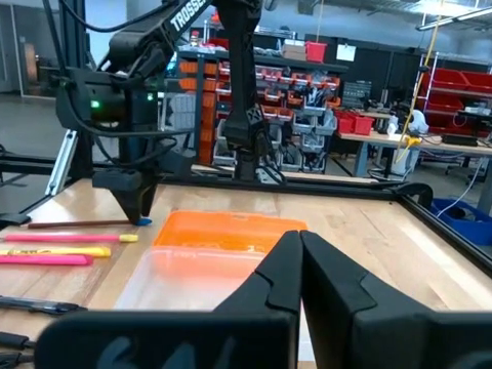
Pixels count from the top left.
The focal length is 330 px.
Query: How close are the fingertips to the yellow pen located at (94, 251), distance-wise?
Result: 16 inches
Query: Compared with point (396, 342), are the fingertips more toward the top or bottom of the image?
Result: top
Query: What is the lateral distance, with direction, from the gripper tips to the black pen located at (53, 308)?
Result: 9 inches left
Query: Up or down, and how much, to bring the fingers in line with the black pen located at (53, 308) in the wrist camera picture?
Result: 7 inches down
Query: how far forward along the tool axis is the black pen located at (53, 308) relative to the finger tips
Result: 7 inches
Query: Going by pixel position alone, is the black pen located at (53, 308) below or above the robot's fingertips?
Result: below
